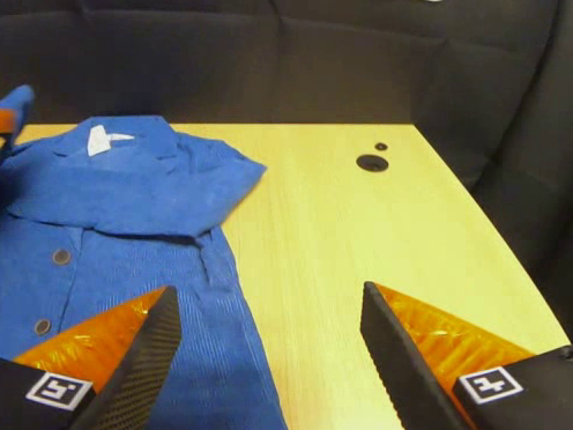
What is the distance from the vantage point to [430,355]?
0.323 feet

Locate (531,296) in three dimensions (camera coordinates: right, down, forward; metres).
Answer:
(0.295, 0.128, 0.368)

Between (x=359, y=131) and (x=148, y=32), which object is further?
(x=359, y=131)

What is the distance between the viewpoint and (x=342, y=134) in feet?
2.223

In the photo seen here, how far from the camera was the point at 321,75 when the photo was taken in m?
0.618

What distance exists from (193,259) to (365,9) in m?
0.512

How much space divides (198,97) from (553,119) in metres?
0.764

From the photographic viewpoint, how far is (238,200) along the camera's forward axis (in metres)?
0.482

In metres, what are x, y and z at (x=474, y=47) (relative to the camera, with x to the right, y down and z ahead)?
(0.381, -0.350, 0.590)

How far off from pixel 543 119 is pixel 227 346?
0.803m

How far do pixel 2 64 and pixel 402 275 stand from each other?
2.578ft

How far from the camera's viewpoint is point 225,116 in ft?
2.200

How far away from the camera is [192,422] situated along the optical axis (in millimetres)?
249

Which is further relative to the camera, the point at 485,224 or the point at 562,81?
the point at 562,81

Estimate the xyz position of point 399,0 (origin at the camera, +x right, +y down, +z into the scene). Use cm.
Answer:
(20.1, -39.9, 50.6)

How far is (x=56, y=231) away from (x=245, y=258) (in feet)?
0.780

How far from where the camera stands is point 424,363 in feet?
0.312

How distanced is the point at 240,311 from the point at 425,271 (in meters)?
0.218

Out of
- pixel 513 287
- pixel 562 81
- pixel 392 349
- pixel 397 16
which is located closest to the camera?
pixel 392 349

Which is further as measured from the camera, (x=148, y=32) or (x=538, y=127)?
(x=538, y=127)

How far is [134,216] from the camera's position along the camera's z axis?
1.385ft

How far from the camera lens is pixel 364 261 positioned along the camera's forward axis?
0.423 m

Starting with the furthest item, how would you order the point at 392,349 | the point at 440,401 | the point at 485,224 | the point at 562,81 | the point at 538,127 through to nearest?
1. the point at 538,127
2. the point at 562,81
3. the point at 485,224
4. the point at 392,349
5. the point at 440,401
